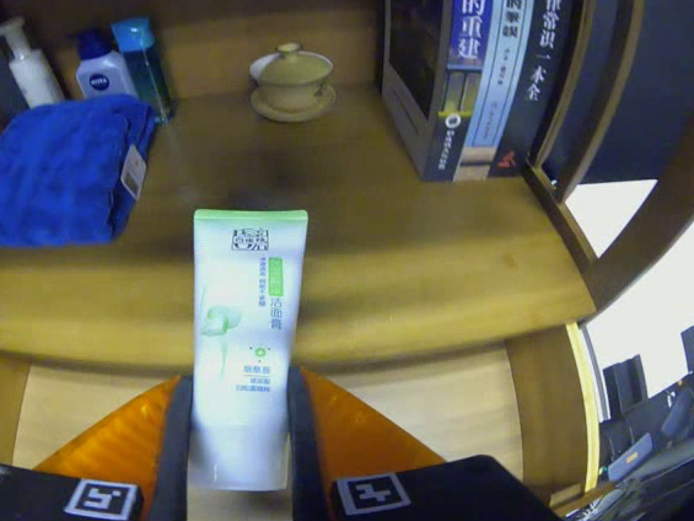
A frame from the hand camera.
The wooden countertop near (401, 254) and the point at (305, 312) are 10.9 centimeters apart.
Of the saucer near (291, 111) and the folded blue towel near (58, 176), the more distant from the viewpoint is the saucer.
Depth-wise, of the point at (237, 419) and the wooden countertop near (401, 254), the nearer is the point at (237, 419).
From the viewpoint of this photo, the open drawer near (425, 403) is 40.3 centimeters away.
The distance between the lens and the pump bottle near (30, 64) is 33.8 centimeters.
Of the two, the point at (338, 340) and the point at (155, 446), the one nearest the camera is the point at (155, 446).
